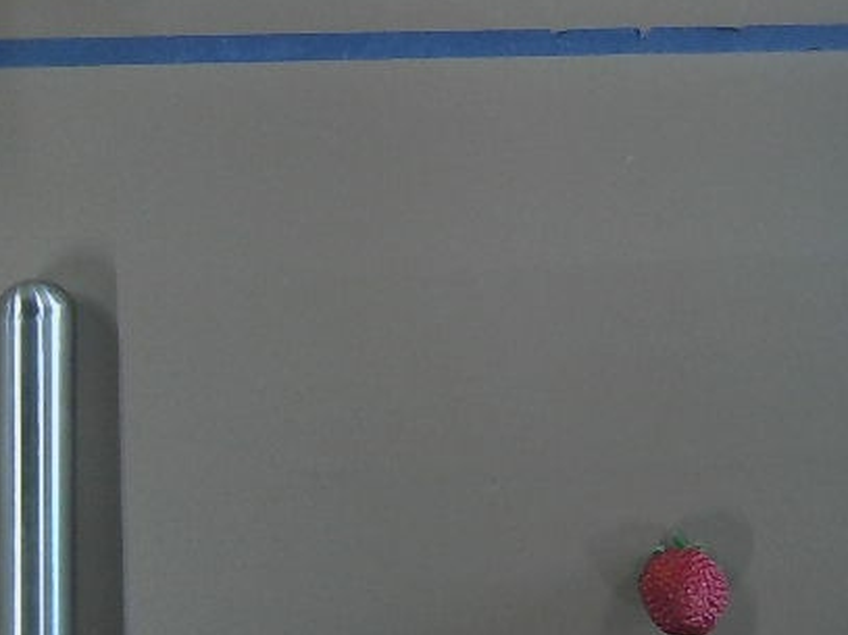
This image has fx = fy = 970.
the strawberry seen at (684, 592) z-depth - 33 centimeters
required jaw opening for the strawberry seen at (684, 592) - 3 centimeters
